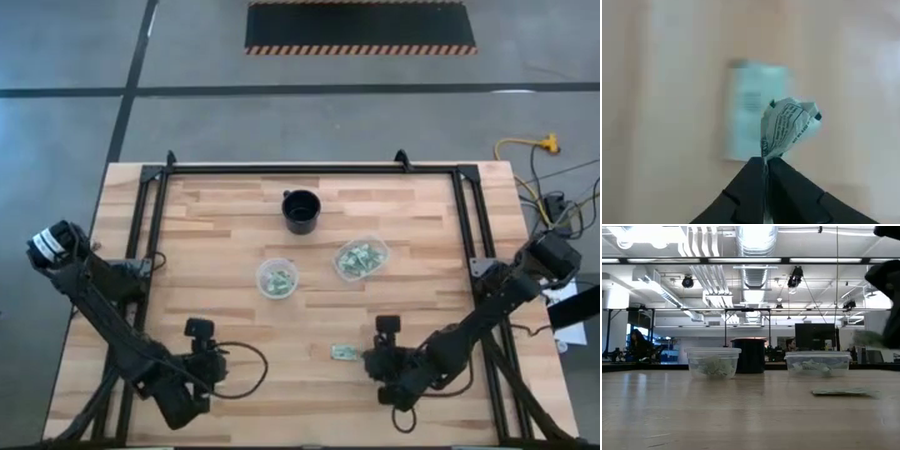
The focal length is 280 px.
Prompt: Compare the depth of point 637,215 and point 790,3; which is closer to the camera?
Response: Point 637,215.

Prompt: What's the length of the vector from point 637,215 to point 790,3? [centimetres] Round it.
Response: 16 cm.

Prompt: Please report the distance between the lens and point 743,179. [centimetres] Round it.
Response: 8 cm.

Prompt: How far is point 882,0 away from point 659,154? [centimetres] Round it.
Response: 20 cm.

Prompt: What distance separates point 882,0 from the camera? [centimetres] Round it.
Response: 22 cm.

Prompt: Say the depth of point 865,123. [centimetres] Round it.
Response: 18 cm.

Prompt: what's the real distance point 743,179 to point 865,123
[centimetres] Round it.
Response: 13 cm.

